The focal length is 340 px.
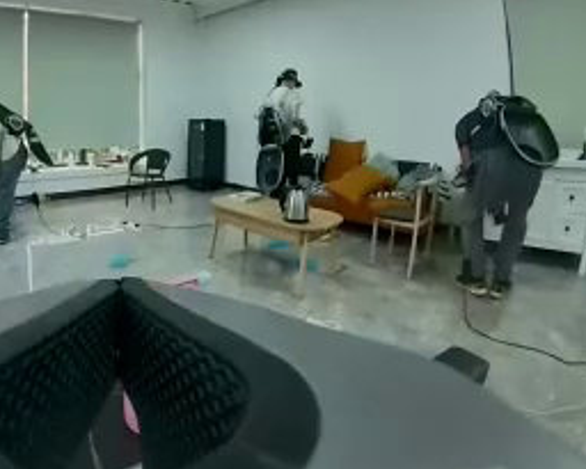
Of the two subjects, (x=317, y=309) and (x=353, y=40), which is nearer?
(x=317, y=309)

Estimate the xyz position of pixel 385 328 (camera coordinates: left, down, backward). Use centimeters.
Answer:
(-52.7, 52.5, -217.3)

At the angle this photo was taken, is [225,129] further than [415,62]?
Yes

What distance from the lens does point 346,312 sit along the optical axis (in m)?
2.30

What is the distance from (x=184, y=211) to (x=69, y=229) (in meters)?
1.30

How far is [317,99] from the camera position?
406.9 cm

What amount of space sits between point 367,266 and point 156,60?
3.73 metres

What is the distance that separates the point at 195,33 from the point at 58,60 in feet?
7.25

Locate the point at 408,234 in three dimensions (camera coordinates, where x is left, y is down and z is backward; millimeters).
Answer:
(-1090, 27, -3620)

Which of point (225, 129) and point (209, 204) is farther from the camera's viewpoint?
point (225, 129)

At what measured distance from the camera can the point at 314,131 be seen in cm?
420.6

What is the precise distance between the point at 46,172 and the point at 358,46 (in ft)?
13.02

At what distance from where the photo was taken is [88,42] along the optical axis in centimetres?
341.2

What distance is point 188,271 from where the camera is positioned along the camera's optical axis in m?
2.52

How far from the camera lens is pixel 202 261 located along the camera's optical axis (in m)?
2.70

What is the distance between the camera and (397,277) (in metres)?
2.77

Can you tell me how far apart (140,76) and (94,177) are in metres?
1.58

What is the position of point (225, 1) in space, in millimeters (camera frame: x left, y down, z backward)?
(700, -3197, -4138)

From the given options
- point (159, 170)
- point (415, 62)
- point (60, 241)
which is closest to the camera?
point (60, 241)

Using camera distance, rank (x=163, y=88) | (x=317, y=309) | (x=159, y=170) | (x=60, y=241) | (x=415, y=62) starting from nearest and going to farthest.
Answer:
(x=317, y=309)
(x=60, y=241)
(x=415, y=62)
(x=159, y=170)
(x=163, y=88)

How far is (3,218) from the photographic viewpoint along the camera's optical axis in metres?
2.25

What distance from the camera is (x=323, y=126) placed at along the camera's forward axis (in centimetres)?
414.3

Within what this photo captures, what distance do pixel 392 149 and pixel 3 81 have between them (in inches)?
177.85
